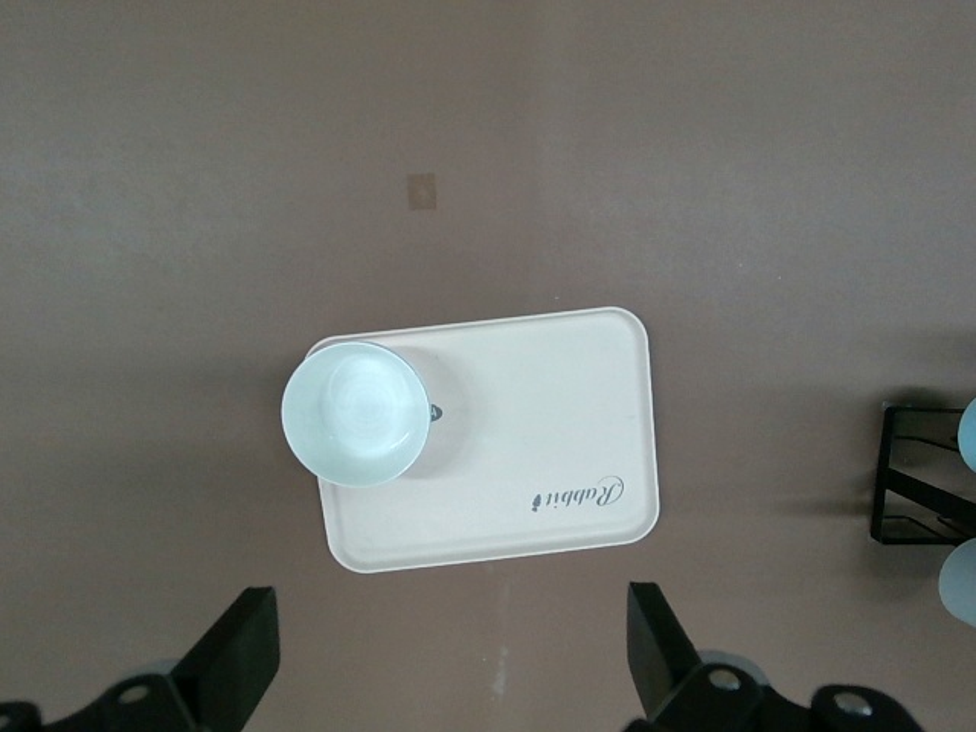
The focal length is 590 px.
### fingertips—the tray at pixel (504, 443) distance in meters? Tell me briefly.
Around 0.373 meters to the tray at pixel (504, 443).

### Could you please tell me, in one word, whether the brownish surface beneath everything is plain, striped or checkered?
Plain

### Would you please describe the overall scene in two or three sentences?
A white rectangular tray with rounded corners lies on a plain brownish surface, with a pale blue cup at its left end. At the right edge, a black rack is partly in view with pale blue round items beside it. Two dark gripper parts reach in from the bottom of the photo.

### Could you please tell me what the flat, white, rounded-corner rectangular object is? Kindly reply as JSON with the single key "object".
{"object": "tray"}

